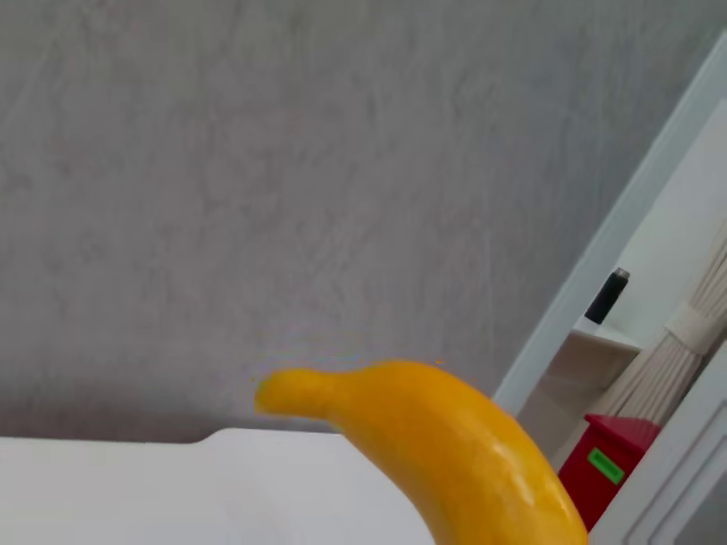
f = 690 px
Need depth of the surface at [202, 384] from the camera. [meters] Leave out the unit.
0.566

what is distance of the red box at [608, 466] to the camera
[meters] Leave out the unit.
1.564

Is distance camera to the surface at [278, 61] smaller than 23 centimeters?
Nope.

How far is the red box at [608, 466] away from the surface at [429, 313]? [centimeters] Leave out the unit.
110.9

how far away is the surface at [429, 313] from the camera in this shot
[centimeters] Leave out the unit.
65.2

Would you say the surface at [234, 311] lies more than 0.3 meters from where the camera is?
Yep.

